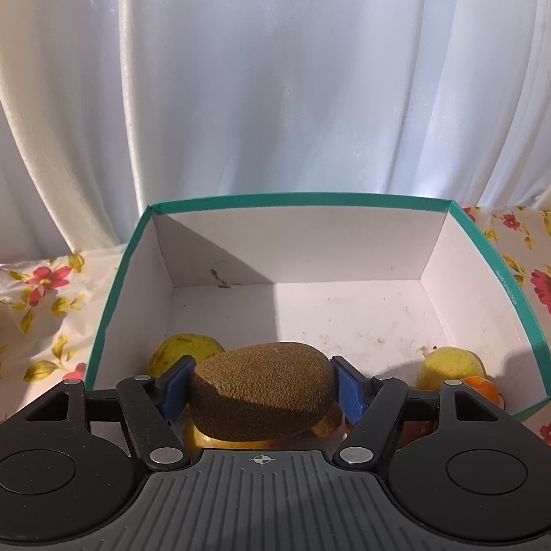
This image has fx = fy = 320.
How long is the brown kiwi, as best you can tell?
Roughly 60 millimetres

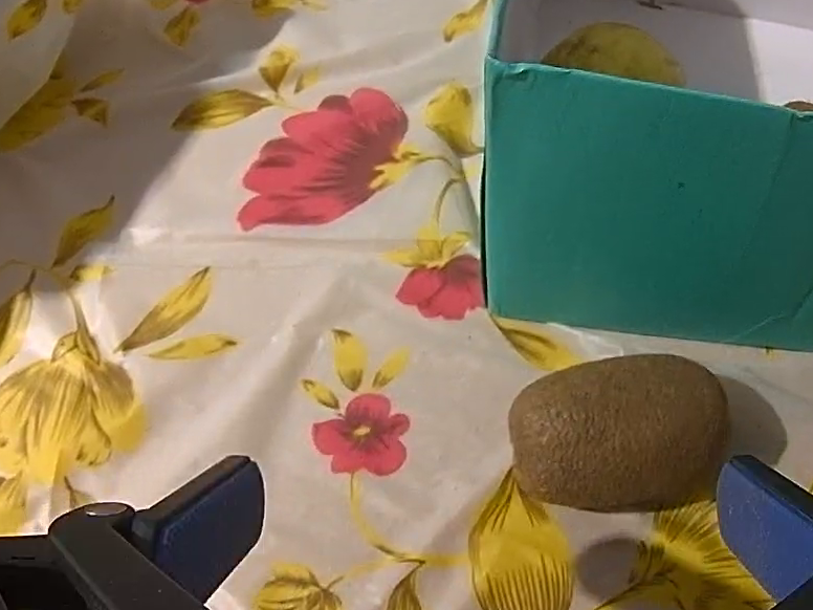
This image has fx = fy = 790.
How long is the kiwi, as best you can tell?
Roughly 65 millimetres

